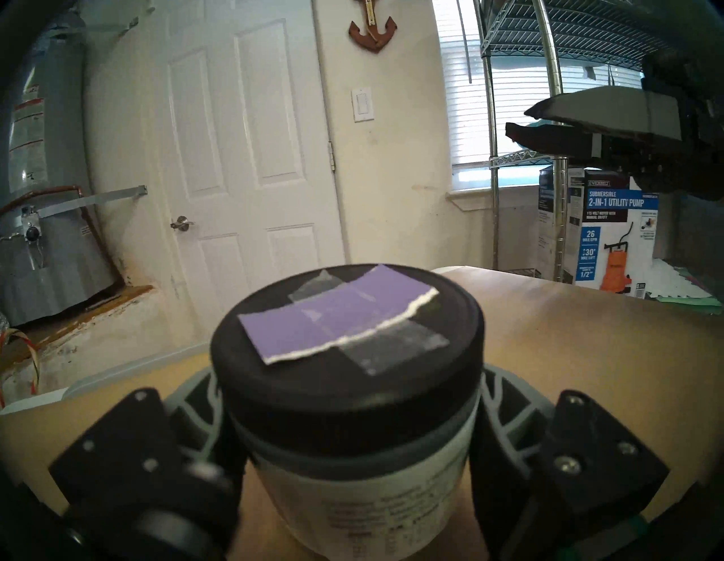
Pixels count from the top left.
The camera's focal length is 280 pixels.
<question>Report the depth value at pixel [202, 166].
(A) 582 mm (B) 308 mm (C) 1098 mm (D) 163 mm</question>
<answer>(C) 1098 mm</answer>
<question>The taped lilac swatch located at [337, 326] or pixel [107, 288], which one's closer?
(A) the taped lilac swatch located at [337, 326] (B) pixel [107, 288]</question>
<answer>(A) the taped lilac swatch located at [337, 326]</answer>
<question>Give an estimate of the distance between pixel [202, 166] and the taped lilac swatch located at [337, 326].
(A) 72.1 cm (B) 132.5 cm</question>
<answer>(B) 132.5 cm</answer>
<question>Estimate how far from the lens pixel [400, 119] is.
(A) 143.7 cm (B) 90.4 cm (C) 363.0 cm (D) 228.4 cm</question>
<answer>(B) 90.4 cm</answer>
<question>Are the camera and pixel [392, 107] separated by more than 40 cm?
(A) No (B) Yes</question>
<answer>(B) Yes</answer>
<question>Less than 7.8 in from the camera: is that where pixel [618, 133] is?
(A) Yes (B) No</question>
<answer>(A) Yes</answer>
